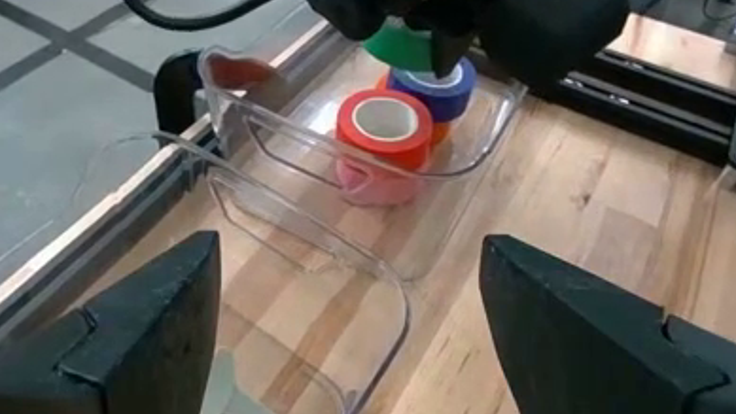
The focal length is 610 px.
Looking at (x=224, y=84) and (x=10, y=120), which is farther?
(x=10, y=120)

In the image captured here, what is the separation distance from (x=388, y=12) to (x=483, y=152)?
0.213 metres

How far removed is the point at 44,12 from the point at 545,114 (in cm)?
198.0

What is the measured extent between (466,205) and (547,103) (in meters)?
0.142

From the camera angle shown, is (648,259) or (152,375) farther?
(648,259)

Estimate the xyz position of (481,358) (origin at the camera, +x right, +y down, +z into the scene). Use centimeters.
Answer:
(6.2, 8.4, 35.9)

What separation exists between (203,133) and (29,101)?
1528 millimetres

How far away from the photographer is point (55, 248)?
345mm

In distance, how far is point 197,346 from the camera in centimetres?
8.7

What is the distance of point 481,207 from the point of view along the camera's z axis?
1.427 feet

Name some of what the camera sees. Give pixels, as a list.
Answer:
- clear bin (436,180)

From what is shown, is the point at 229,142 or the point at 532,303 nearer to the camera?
the point at 532,303

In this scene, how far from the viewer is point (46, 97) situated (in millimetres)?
1665

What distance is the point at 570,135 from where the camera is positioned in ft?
1.616

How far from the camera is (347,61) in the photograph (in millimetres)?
526

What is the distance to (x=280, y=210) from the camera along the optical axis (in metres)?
0.412

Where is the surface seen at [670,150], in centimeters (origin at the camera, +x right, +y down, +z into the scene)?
(22.9, -4.4, 49.3)

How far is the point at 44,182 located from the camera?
146.7 cm
